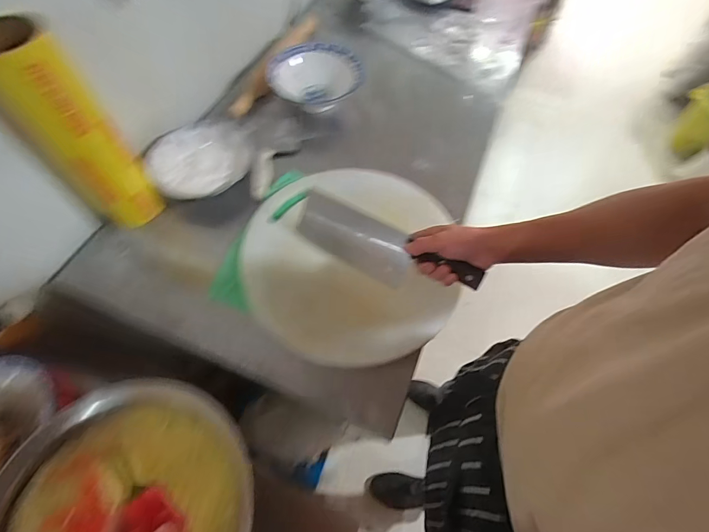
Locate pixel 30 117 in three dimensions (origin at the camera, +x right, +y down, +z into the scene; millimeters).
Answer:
(-405, -185, 459)

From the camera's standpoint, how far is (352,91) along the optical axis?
796 millimetres

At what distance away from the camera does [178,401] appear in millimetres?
472

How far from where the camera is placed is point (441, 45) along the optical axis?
0.977 m

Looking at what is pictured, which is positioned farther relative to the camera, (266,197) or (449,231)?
(266,197)

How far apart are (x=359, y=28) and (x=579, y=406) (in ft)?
3.396

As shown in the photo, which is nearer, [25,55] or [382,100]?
[25,55]

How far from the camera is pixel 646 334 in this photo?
0.895 feet

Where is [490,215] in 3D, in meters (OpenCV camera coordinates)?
(0.816, -0.308, 2.235)

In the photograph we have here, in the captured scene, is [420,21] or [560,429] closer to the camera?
[560,429]

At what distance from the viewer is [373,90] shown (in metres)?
0.812

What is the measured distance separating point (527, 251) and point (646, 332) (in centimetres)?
23.9

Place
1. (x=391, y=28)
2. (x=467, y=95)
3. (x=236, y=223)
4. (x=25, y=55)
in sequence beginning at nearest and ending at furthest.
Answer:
(x=25, y=55), (x=236, y=223), (x=467, y=95), (x=391, y=28)

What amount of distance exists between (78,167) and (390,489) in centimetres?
119.7

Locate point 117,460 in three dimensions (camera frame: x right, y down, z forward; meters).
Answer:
(-0.284, 0.232, 0.453)

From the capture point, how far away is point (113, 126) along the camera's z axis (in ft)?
1.805

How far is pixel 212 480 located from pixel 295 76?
775 millimetres

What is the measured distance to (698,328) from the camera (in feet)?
0.778

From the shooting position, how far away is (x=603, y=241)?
460 mm

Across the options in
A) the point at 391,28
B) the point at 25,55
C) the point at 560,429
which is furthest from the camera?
the point at 391,28

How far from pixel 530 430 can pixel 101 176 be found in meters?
0.644

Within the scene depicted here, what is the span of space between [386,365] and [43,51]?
0.569 meters

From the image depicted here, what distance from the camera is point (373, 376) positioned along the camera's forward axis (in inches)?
21.80
